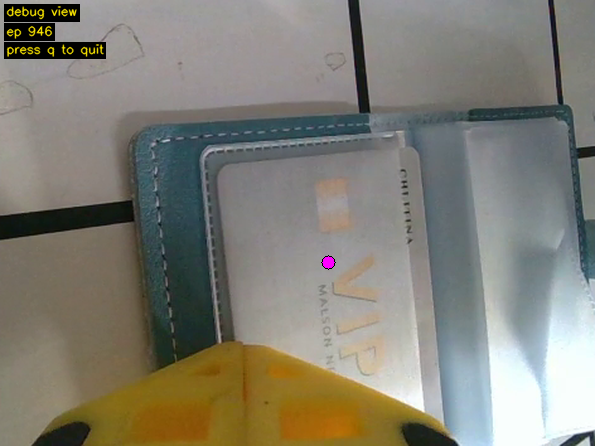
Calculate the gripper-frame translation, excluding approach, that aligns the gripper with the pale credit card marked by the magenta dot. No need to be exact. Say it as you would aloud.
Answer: Two centimetres right, one centimetre up.
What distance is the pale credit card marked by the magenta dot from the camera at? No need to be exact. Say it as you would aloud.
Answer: Eleven centimetres.
